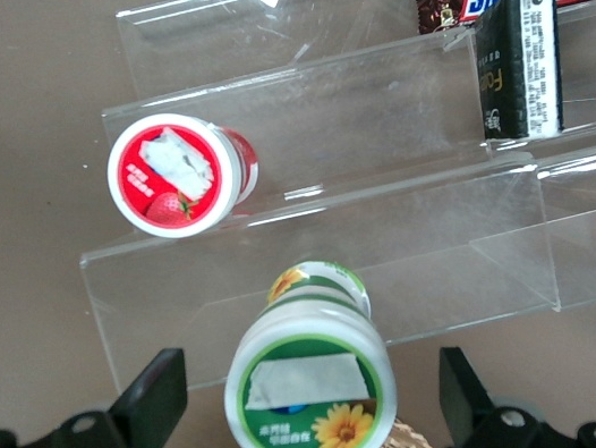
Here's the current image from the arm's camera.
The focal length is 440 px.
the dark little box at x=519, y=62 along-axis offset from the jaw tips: 3 in
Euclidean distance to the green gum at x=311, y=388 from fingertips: 1 in
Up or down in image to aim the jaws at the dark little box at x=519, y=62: up
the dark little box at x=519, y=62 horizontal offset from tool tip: right: 4 in
